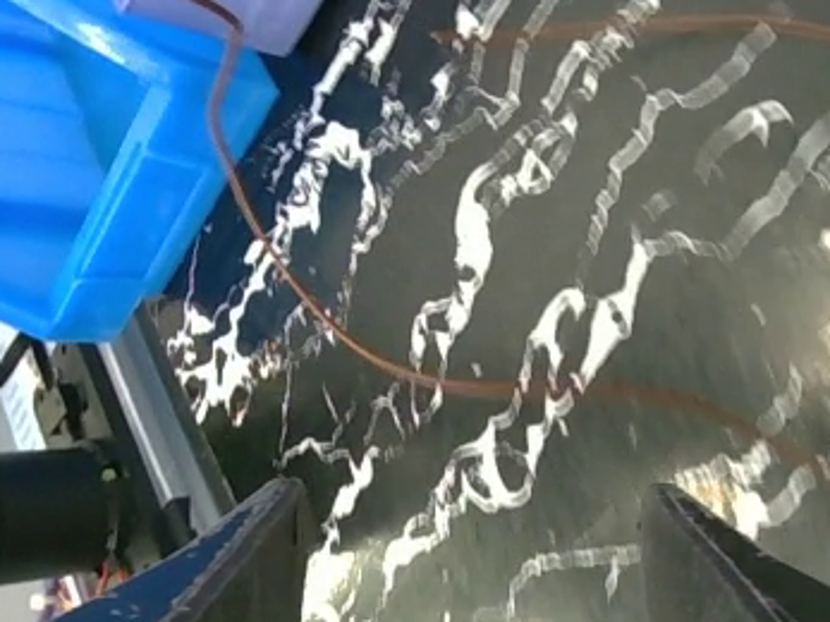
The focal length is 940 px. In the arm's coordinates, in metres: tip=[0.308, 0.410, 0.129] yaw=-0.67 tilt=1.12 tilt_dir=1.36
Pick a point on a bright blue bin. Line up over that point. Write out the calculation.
Bright blue bin: at (39, 166)
Spot straight below the gripper: (790, 477)
Error right in the picture ~ -0.359 m
Error up in the picture ~ 0.146 m
Picture right, in the arm's axes = (cos(yaw), sin(yaw)) = (cos(-0.67), sin(-0.67)) = (0.784, -0.621)
Picture up, in the arm's axes = (-sin(yaw), cos(yaw)) = (0.621, 0.784)
Move = error right * picture right + error up * picture up = -0.359 * (0.784, -0.621) + 0.146 * (0.621, 0.784) = (-0.191, 0.337) m
New position = tip + move = (0.308, 0.410) + (-0.191, 0.337) = (0.117, 0.747) m
Length of the move = sqrt((-0.191)**2 + 0.337**2) = 0.387 m
Lined up before the move (within 0.02 m)? 0.387 >= 0.02, so no
